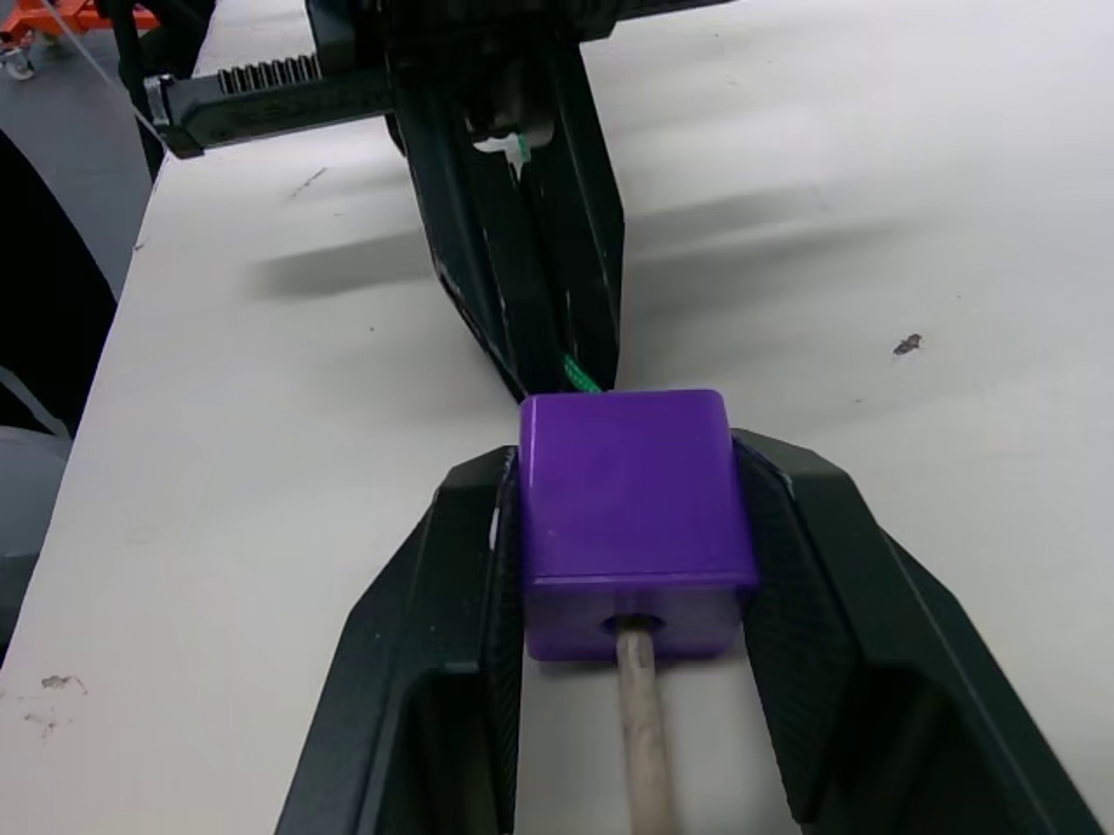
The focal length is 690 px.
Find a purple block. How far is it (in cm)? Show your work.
Pixel: (636, 529)
Edge pixels: (523, 529), (746, 521)
Size in the image = sqrt((746 - 523)^2 + (529 - 521)^2) = 223 px
True size: about 2.7 cm
Depth = focal length * true size / size in the image = 690 * 2.7 / 223 = 8.4 cm
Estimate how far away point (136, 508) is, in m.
0.118
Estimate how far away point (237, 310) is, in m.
0.149
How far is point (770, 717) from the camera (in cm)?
8.1
